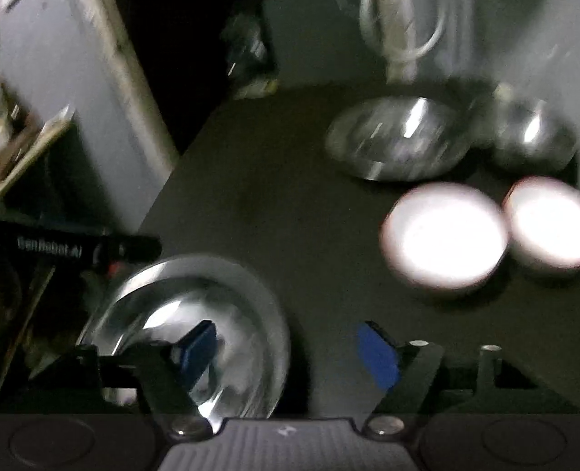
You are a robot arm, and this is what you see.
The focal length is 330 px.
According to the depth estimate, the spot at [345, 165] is 34.2 cm from the camera.
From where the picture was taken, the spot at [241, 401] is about 19.4 cm away.
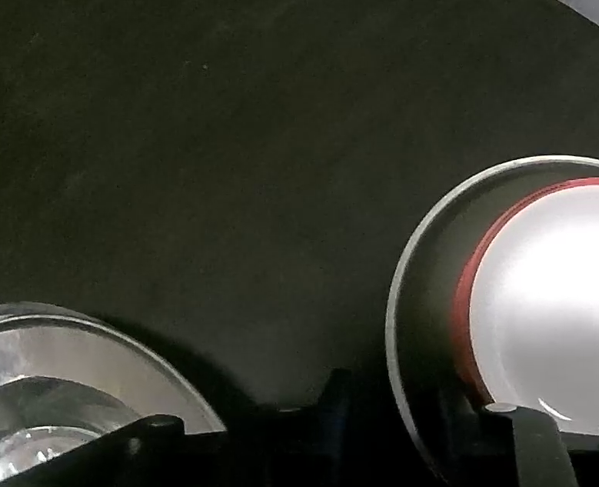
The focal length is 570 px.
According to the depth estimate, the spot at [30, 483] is 7.5 cm from the camera.
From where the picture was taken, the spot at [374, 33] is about 28.1 cm away.
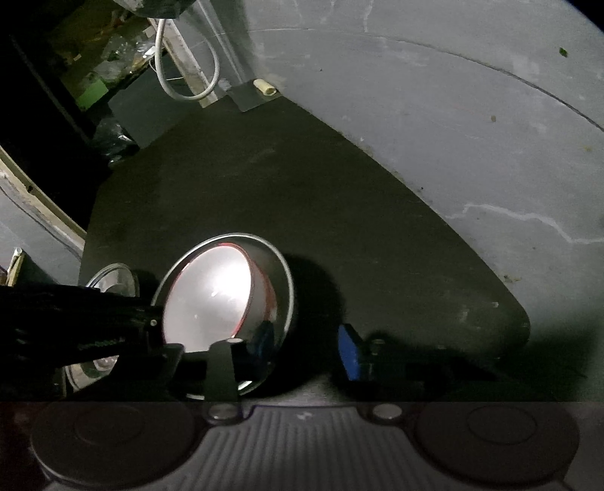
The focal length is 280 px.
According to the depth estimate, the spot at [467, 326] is 17.3 cm from the camera.
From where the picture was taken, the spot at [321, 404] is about 17.6 cm away.
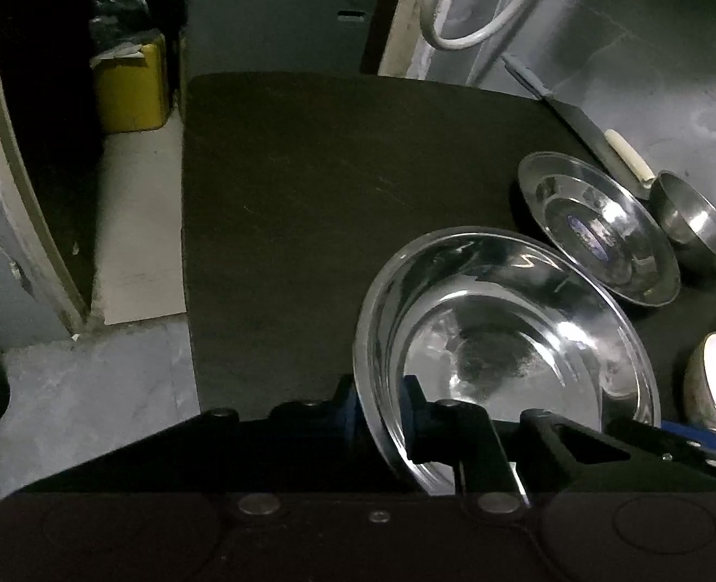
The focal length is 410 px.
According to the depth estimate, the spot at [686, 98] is 30.9 cm from the camera.
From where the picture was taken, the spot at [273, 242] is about 21.6 cm away.
